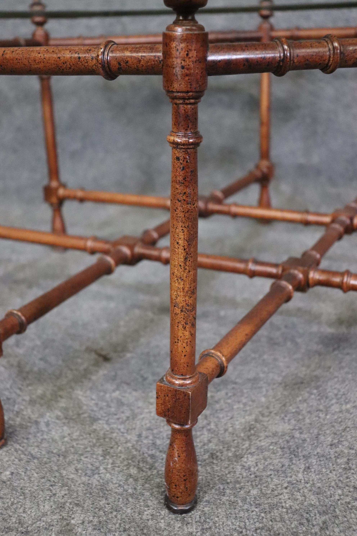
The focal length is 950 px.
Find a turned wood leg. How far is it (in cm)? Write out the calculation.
Position in the image: (266, 114)
Opposite edges: (264, 222), (266, 0)
Size in the image = √((266 − 264)² + (222 − 0)²) = 222 px
Actual size ≈ 35.7 cm
Distance from the camera = focal length × actual size ÷ size in the image = 950 × 35.7 ÷ 222 = 152.8 cm
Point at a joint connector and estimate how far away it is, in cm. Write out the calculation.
Position in the image: (181, 401)
Opposite edges: (156, 408), (206, 394)
Size in the image = √((206 − 156)² + (408 − 394)²) = 52 px
Actual size ≈ 5.0 cm
Distance from the camera = focal length × actual size ÷ size in the image = 950 × 5.0 ÷ 52 = 91.3 cm
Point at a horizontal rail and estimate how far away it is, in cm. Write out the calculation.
Position in the image: (203, 204)
Opposite edges: (57, 191), (333, 215)
Size in the image = √((333 − 57)² + (215 − 191)²) = 277 px
Actual size ≈ 40.8 cm
Distance from the camera = focal length × actual size ÷ size in the image = 950 × 40.8 ÷ 277 = 139.9 cm
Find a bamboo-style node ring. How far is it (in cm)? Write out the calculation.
Position in the image: (105, 60)
Opposite edges: (104, 41), (106, 79)
Size in the image = √((106 − 104)² + (79 − 41)²) = 38 px
Actual size ≈ 3.4 cm
Distance from the camera = focal length × actual size ÷ size in the image = 950 × 3.4 ÷ 38 = 85.0 cm
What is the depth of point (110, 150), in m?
1.902
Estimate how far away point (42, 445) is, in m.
0.997
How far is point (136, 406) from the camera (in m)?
1.059
